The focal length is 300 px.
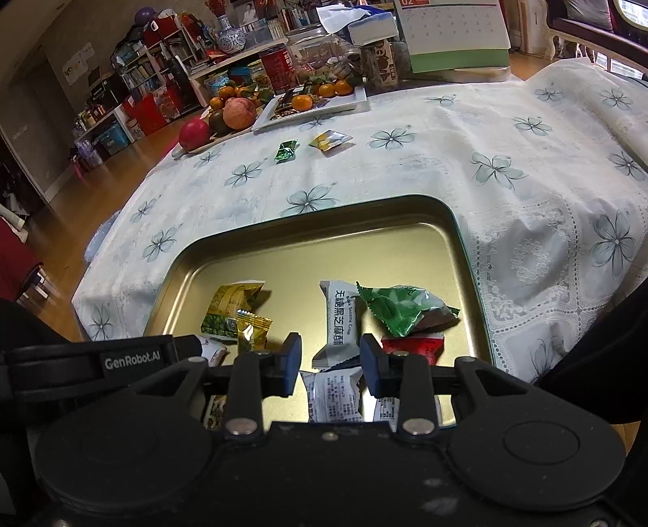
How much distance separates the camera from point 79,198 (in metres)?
2.15

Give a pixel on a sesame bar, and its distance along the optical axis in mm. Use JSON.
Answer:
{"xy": [342, 320], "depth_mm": 227}

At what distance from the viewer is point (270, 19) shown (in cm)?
206.1

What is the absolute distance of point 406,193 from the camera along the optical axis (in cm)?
33.4

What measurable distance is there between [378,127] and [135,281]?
0.46 meters

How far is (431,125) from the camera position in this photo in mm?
433

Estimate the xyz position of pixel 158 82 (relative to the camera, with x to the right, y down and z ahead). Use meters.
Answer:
(-1.806, -1.913, 2.322)

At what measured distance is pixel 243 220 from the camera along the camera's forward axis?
39.5cm

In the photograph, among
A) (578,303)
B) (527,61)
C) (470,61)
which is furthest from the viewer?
(527,61)

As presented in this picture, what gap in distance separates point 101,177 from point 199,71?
1.38 metres

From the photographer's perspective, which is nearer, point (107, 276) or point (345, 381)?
point (345, 381)

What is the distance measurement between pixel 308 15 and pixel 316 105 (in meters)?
2.40

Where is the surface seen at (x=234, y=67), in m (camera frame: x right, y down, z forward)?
(-0.852, -1.725, 2.112)

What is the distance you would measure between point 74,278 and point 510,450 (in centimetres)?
185.3

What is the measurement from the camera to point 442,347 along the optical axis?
210mm

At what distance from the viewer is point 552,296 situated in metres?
0.25

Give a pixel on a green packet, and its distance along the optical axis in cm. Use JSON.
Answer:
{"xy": [401, 308], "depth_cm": 21.5}

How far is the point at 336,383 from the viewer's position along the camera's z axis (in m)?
0.19
